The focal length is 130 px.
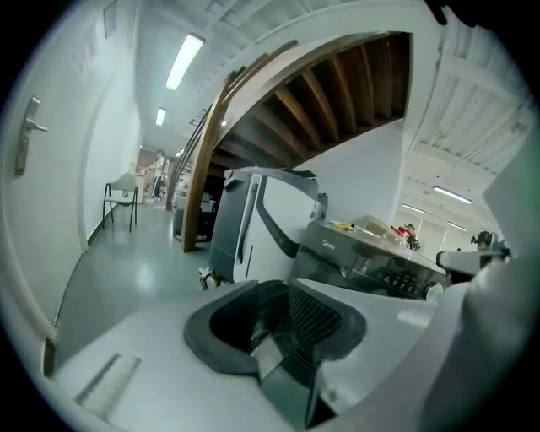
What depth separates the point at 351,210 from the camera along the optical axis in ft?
4.912

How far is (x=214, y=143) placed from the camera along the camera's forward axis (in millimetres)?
1246

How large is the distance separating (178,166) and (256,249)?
102.30 inches

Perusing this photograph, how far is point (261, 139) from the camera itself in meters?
1.366

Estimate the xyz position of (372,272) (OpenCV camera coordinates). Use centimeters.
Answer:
(30.0, 16.6, 30.4)

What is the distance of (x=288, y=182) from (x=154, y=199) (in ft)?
12.659

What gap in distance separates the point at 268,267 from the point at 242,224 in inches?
11.78

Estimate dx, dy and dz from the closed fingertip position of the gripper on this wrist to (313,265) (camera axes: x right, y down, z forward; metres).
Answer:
(0.143, 0.120, 0.323)

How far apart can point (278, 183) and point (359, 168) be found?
1.388 m

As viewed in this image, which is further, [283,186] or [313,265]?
[283,186]

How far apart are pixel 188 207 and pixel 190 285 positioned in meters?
0.800

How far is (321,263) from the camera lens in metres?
0.413

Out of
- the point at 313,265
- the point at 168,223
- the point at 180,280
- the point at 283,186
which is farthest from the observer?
the point at 168,223

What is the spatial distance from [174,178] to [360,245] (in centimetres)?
341.2

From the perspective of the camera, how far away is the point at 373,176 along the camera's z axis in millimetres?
1318

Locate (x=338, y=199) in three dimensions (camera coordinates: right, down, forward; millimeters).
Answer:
(898, -243, 1586)

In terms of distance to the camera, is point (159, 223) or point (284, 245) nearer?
point (284, 245)

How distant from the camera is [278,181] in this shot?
69.9 cm

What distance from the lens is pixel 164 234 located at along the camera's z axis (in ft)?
4.985

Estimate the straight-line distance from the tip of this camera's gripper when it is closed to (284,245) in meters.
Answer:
0.611

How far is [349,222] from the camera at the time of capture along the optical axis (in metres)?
1.513

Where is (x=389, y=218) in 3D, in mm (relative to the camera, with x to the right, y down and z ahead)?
(1452, 17, 1246)

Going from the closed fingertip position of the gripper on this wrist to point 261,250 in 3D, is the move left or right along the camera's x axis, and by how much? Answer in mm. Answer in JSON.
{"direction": "left", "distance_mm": 70}

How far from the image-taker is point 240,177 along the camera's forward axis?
797mm

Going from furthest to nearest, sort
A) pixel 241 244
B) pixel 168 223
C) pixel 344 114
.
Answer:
pixel 168 223 → pixel 344 114 → pixel 241 244

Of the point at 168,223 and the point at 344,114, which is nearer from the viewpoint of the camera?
the point at 344,114

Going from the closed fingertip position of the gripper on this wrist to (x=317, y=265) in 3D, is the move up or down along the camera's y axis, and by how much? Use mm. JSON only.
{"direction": "down", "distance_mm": 116}
